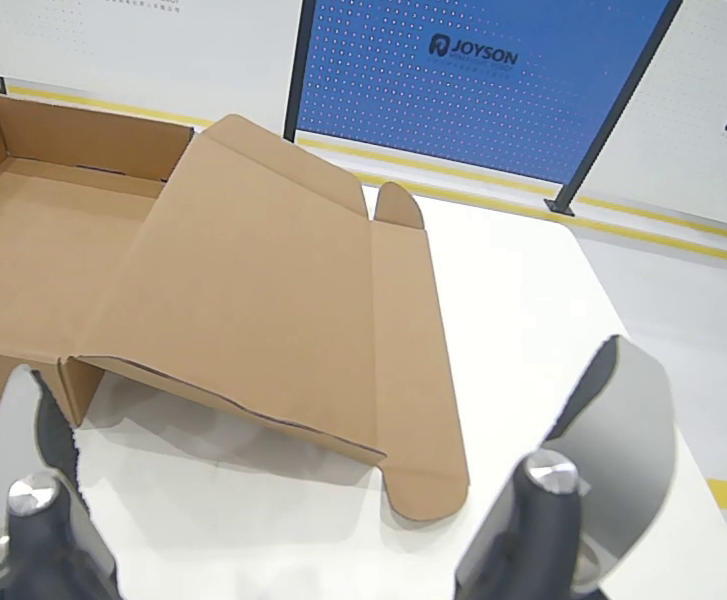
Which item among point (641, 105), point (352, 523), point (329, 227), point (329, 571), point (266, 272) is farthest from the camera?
point (641, 105)

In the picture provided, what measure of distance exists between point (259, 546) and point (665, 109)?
2721mm

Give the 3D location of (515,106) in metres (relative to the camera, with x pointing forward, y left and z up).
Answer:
(2.372, -0.692, 0.883)

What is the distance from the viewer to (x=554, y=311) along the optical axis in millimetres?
509

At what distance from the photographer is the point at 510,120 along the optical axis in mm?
2413

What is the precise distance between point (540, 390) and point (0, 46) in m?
2.821

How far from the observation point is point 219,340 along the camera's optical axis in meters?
0.299

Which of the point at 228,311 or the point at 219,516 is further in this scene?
the point at 228,311

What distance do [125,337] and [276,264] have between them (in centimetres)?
14.9

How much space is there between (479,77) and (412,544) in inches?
92.66

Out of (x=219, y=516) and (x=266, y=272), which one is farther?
(x=266, y=272)

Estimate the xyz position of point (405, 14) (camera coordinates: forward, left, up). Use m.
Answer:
(2.126, -0.174, 1.193)

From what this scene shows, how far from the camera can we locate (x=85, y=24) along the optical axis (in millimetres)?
2072

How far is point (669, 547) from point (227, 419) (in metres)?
0.316

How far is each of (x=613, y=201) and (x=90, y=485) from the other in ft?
9.536

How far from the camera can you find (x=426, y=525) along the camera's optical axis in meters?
0.299

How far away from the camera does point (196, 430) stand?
30.4 centimetres

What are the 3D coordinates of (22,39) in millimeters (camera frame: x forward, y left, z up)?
(2084, 1576, 1232)

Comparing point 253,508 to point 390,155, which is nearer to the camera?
point 253,508

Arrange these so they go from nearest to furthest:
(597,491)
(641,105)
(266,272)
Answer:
(597,491) < (266,272) < (641,105)

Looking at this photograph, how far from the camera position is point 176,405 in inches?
12.35

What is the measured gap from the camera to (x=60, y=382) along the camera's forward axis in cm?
26.3

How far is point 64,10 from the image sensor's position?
2.030 metres
